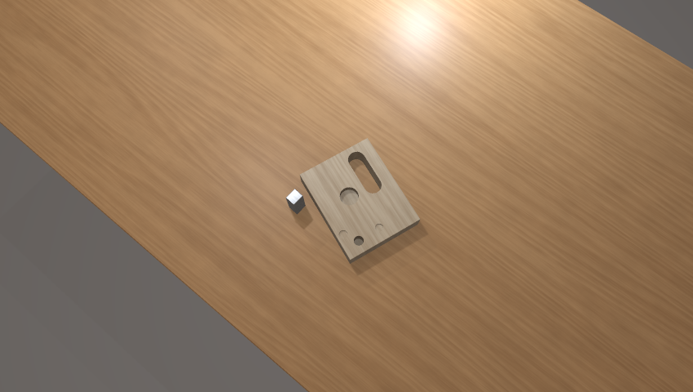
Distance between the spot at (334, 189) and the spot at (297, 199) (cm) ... 7
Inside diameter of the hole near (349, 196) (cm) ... 4
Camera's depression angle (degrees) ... 72
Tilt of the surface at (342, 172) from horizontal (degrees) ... 0
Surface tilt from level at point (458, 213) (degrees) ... 0
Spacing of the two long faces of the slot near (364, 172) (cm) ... 3
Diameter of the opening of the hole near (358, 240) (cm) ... 2
